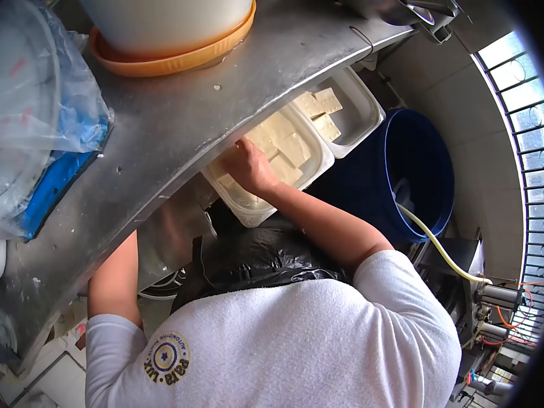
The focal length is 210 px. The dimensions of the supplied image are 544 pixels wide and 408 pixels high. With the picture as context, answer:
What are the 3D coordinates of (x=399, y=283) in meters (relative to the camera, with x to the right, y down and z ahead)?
(0.174, 0.102, 0.227)

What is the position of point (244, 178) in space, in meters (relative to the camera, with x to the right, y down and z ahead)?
(-0.057, -0.052, 0.431)

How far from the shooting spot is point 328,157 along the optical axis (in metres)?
0.53

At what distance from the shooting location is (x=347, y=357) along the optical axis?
14.2 centimetres

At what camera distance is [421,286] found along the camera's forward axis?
21.7cm

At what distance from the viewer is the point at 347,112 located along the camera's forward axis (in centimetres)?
64.1

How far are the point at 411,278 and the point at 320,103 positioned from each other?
1.800ft

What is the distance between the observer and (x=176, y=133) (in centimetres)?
12.0

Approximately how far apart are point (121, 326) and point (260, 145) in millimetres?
486

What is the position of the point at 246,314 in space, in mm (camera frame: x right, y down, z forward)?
(-26, 124, 210)

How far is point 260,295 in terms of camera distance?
0.23 metres

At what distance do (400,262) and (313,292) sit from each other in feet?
0.55

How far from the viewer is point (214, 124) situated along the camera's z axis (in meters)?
0.13

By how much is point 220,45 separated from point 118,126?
9.1cm

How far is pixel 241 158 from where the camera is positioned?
0.42m

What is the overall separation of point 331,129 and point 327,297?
1.712 feet

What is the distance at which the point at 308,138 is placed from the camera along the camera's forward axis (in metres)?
0.54

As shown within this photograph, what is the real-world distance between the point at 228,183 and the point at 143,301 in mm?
1381
